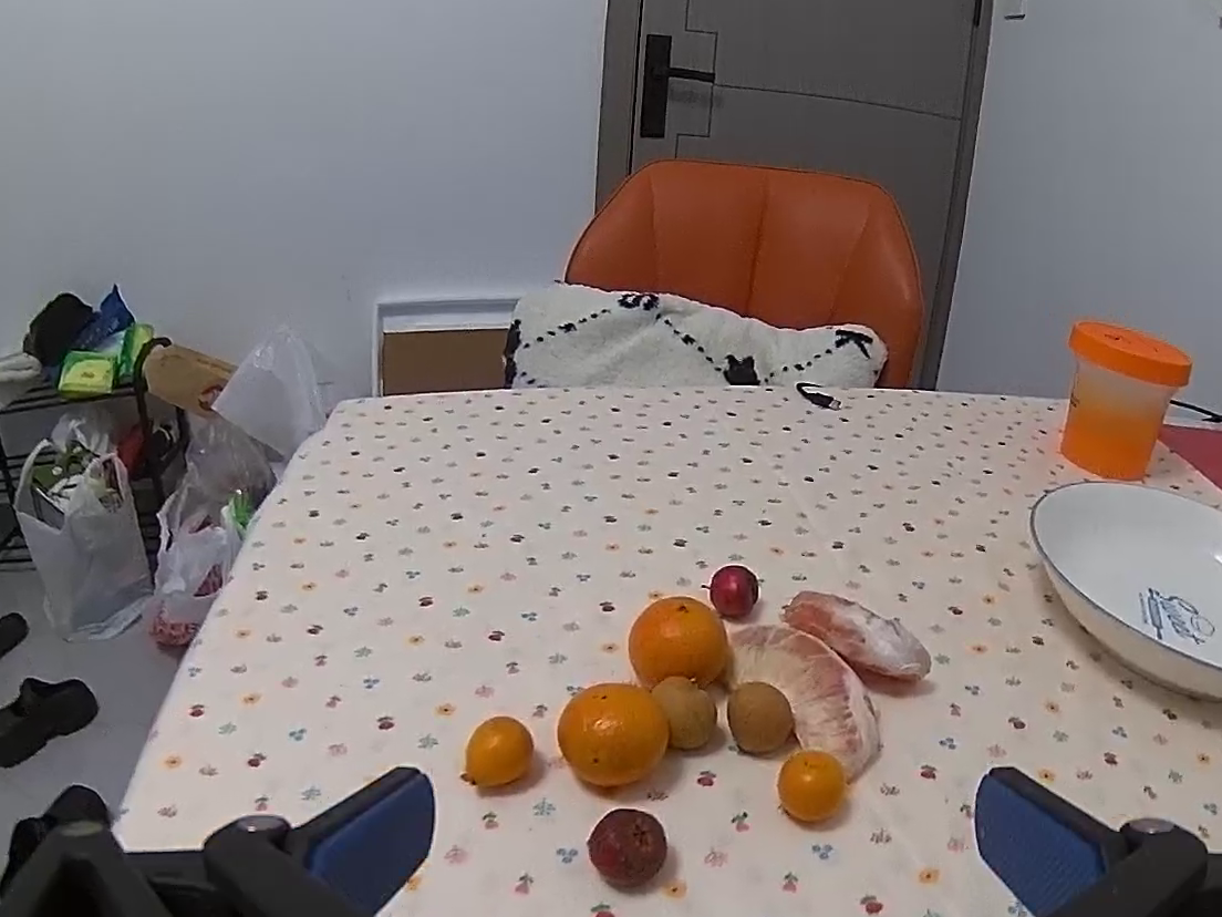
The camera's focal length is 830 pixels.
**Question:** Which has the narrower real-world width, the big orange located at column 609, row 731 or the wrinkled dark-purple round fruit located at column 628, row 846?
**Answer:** the wrinkled dark-purple round fruit

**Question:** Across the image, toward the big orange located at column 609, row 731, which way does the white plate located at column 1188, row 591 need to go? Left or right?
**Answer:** left

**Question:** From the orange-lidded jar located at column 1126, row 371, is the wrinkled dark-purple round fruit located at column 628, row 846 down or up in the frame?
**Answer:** down

